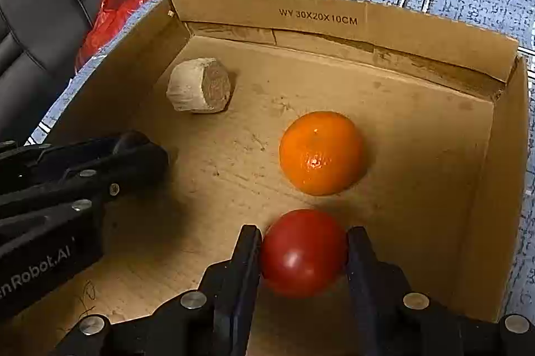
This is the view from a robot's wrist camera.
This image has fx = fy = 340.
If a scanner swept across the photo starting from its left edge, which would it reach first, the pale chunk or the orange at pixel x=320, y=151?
The pale chunk.
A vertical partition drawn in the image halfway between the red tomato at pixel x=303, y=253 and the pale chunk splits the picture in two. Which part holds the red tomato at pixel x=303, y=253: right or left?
Right.
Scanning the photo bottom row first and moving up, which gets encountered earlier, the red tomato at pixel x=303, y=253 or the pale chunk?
The red tomato.
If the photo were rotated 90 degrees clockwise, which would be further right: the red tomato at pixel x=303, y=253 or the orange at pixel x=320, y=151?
The orange.
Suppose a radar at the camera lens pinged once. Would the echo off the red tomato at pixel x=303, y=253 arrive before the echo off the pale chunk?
Yes.
